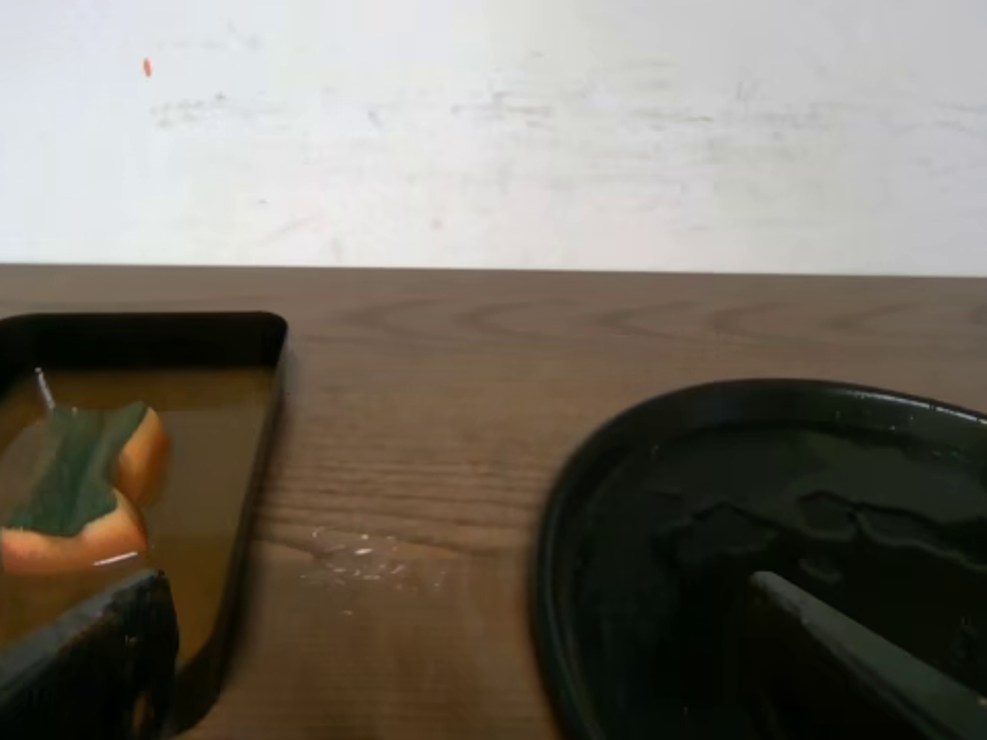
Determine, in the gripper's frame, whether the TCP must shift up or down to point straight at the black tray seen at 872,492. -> Down
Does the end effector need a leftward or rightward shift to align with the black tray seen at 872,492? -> Right
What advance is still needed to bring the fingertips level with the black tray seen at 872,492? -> 22.9 cm
